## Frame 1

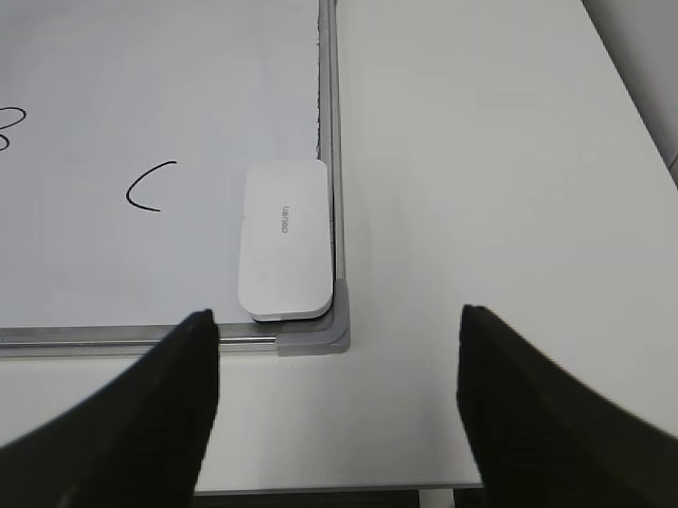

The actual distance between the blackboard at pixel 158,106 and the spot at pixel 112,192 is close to 0.108 m.
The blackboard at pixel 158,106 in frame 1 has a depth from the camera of 0.497 m.
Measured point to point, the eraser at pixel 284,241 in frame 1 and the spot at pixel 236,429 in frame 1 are 0.131 m apart.
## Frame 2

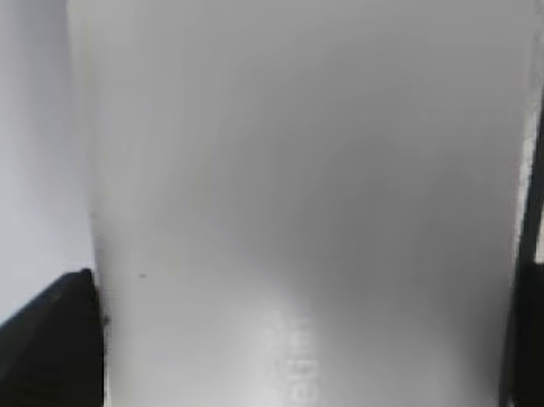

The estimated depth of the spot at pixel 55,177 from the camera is 0.146 m.
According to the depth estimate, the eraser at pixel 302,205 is 0.106 m from the camera.
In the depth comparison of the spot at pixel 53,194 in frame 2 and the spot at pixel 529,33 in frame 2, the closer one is the spot at pixel 529,33 in frame 2.
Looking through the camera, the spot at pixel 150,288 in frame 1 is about 0.381 m away.
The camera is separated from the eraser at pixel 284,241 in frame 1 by 0.382 m.
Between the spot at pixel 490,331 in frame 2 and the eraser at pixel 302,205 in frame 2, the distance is 0.036 m.
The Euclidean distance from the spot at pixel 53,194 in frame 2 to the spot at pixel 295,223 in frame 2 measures 0.061 m.
